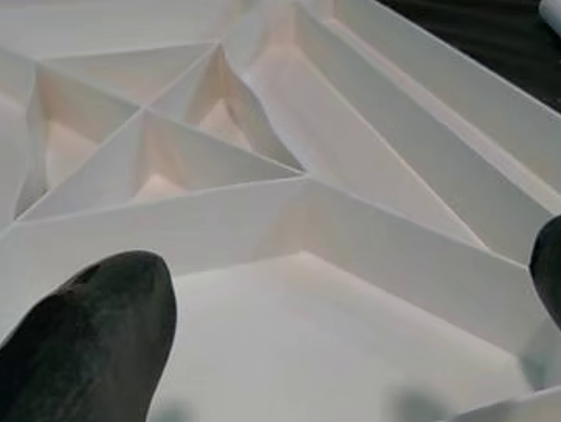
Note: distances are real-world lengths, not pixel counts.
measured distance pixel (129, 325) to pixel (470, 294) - 13.3 cm
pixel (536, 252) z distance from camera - 10.2 cm
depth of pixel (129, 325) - 8.4 cm
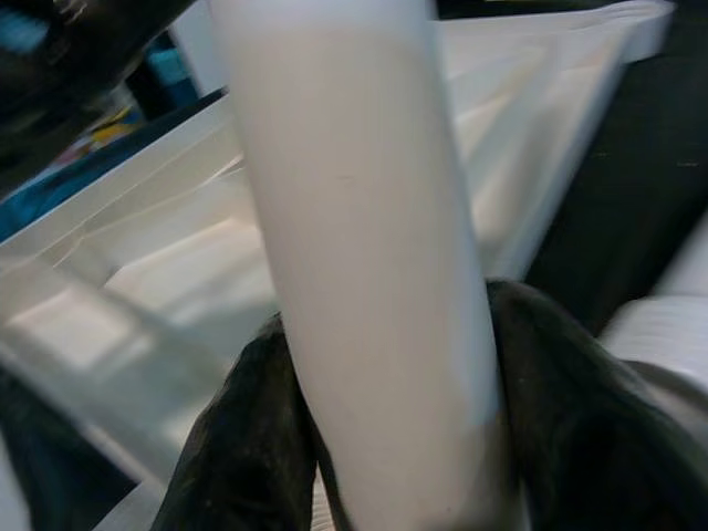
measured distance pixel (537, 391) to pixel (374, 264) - 2.9 cm
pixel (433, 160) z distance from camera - 6.3 cm
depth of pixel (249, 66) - 6.0 cm
